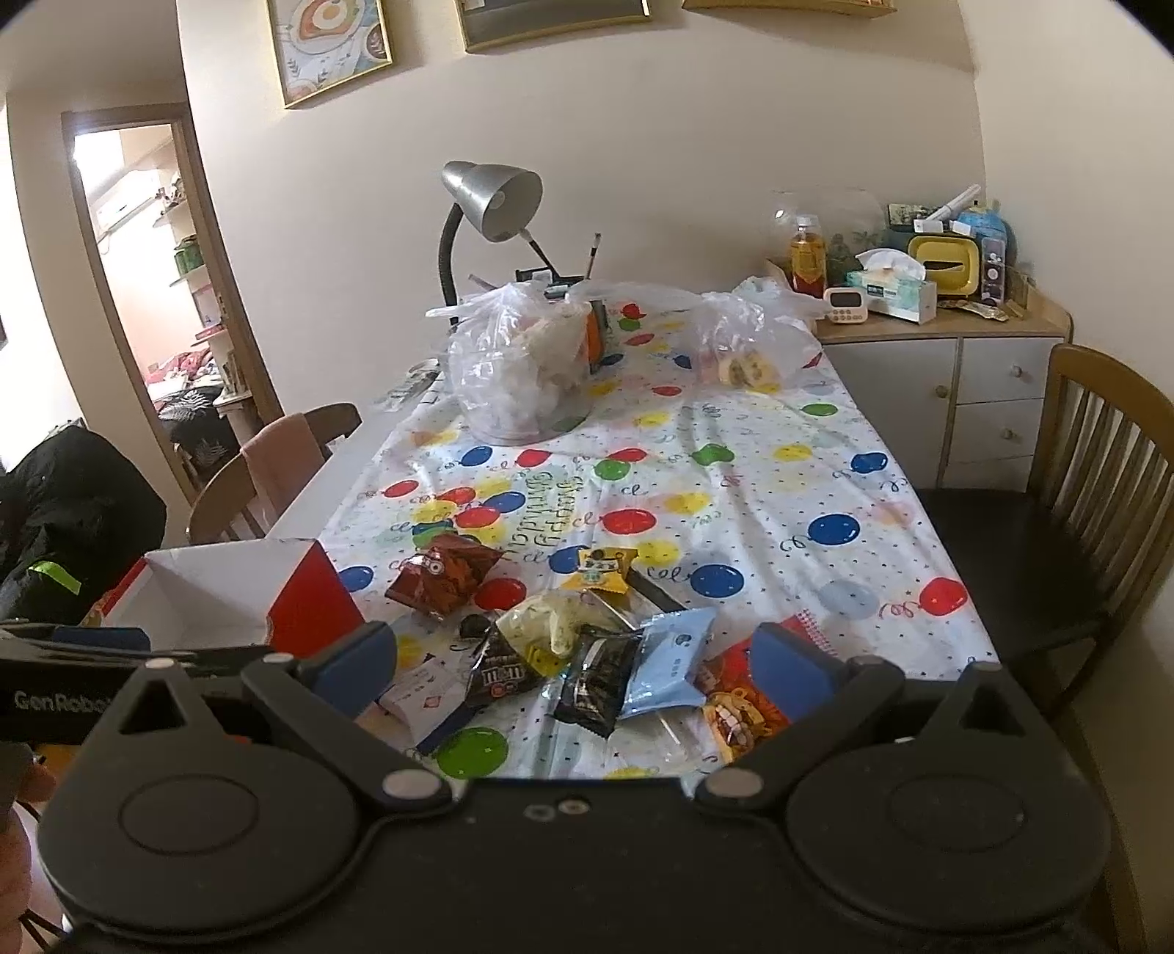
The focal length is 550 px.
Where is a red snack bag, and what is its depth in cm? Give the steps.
Position in the image: (442, 577)
Endpoints: (416, 609), (467, 540)
Size in the image = sqrt((467 - 416)^2 + (609 - 540)^2) = 86 px
Real size ≈ 7.8 cm
Distance = focal length * real size / size in the image = 550 * 7.8 / 86 = 49.9 cm
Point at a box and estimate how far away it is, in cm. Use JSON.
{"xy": [303, 594], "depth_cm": 39.8}
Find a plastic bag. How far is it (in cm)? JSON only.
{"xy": [519, 369], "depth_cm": 67.0}
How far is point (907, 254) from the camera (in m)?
0.850
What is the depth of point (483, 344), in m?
0.691
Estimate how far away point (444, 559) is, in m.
0.476
